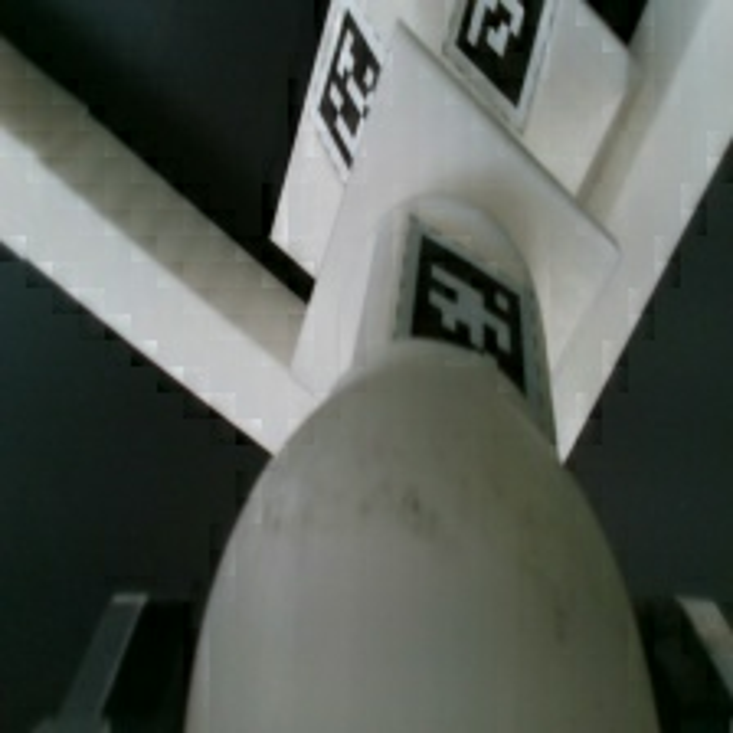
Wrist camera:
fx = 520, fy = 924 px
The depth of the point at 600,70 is 6in.
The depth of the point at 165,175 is 7in.
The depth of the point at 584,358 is 6in.
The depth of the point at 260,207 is 7in.
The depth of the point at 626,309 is 6in.
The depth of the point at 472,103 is 4in.
